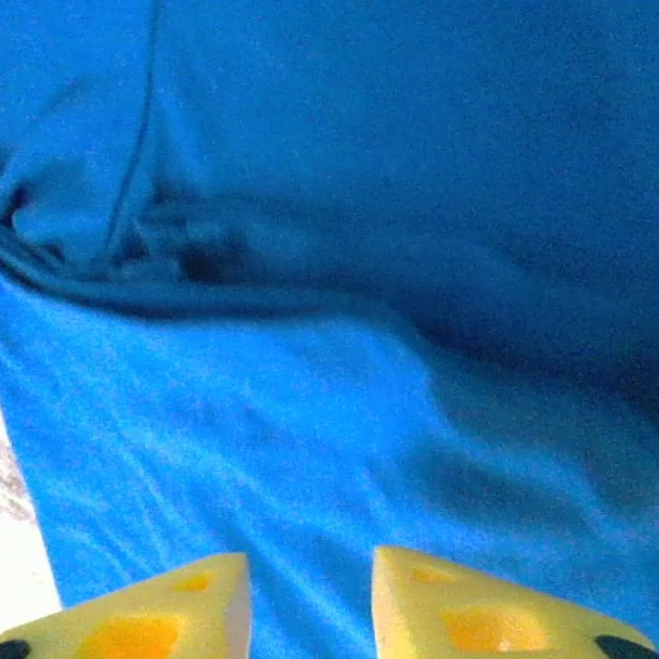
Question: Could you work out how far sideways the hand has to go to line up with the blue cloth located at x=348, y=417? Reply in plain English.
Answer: The off-center distance of the blue cloth located at x=348, y=417 from the gripper centerline is 0.007 meters right.

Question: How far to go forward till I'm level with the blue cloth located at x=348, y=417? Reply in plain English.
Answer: The along-axis distance from the fingertips to the blue cloth located at x=348, y=417 works out to 0.026 meters.

